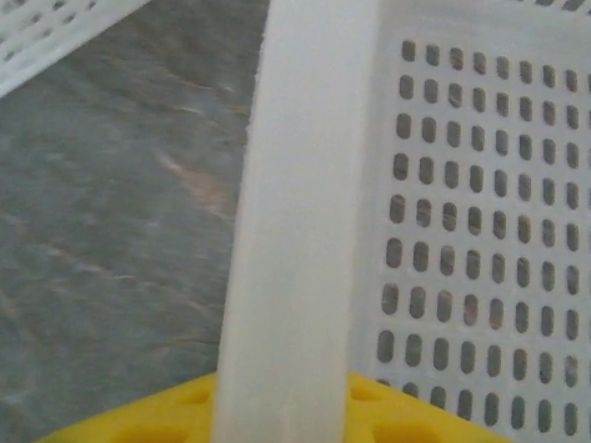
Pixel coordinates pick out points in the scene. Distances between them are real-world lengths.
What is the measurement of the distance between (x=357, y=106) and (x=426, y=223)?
11.6cm

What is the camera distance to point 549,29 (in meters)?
0.192

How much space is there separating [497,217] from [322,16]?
0.438 feet

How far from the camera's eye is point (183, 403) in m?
0.077

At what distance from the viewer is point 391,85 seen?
0.186 metres

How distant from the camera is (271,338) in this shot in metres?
0.062

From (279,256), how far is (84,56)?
0.527 feet

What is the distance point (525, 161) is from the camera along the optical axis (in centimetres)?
18.8

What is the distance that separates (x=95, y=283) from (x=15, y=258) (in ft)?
0.102

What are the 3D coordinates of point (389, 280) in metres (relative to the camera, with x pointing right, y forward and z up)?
(0.033, 0.174, -0.021)

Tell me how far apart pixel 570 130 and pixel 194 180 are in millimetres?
148

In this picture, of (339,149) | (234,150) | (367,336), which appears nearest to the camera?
(339,149)

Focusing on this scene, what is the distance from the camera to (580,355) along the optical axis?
0.179m

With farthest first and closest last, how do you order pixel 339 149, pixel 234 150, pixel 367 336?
1. pixel 234 150
2. pixel 367 336
3. pixel 339 149

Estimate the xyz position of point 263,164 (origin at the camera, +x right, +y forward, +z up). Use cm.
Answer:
(-0.5, 6.7, 0.8)

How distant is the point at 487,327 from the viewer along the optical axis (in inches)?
6.85

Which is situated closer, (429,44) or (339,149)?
(339,149)

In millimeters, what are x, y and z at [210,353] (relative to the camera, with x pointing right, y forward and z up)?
(-31, 176, -48)

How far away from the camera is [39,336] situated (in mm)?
172

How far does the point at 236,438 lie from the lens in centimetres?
5.9

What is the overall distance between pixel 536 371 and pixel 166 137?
159 mm
